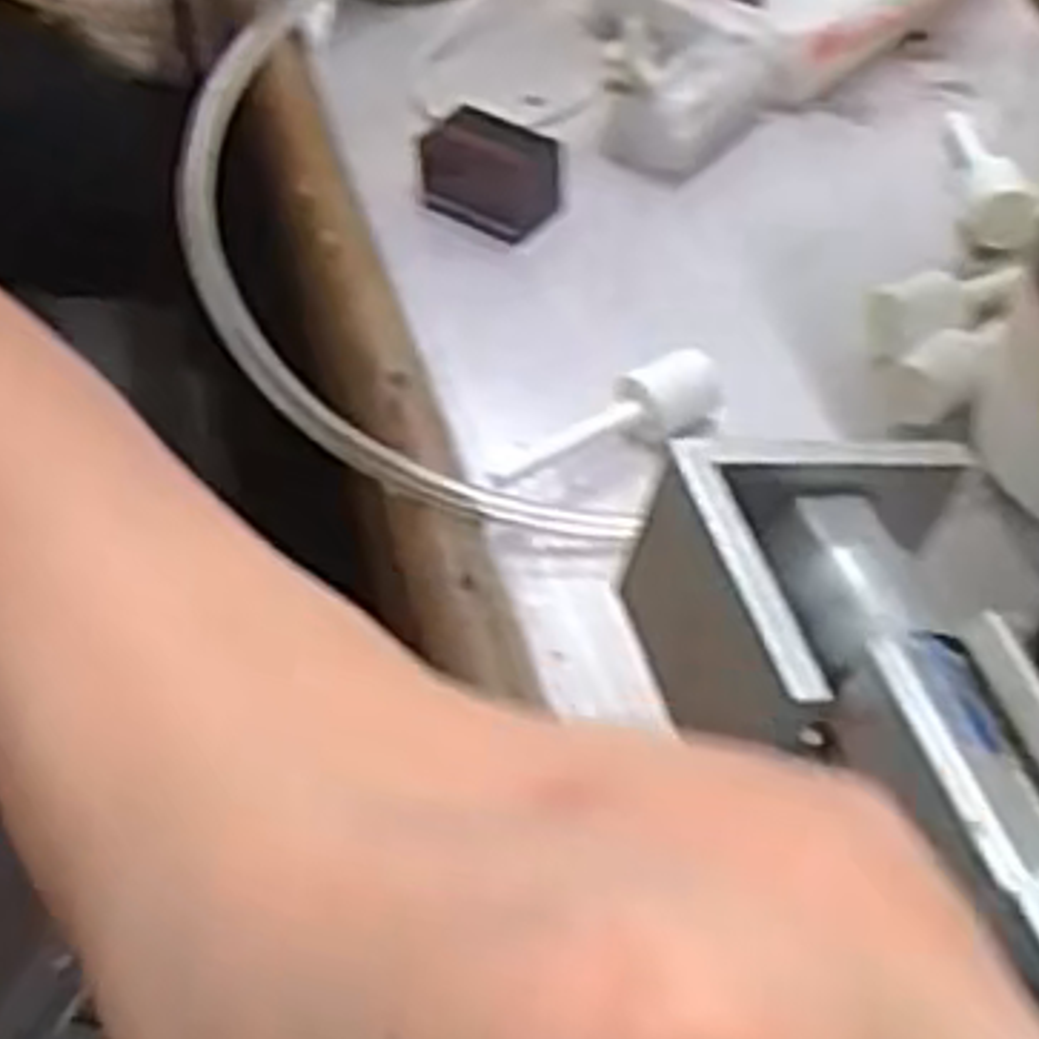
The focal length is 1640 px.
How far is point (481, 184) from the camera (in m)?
0.47
